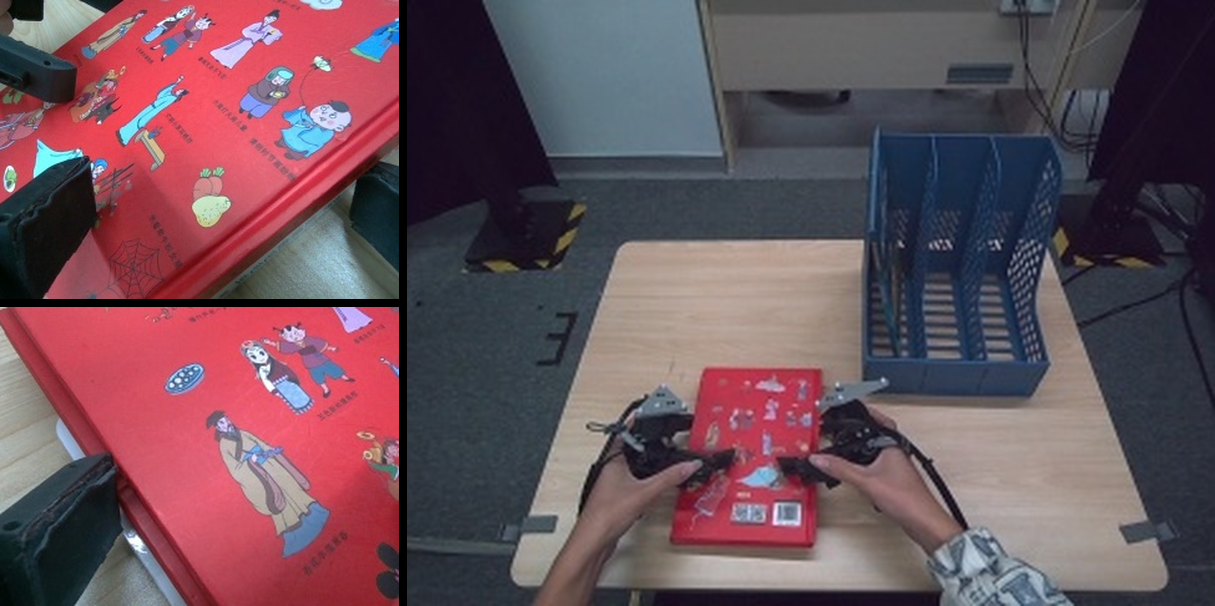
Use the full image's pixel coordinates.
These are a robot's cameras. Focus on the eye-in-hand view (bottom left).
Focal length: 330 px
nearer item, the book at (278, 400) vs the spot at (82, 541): the spot at (82, 541)
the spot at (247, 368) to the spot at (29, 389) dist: 4 inches
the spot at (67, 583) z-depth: 3 inches
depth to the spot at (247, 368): 4 inches
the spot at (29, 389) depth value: 5 inches
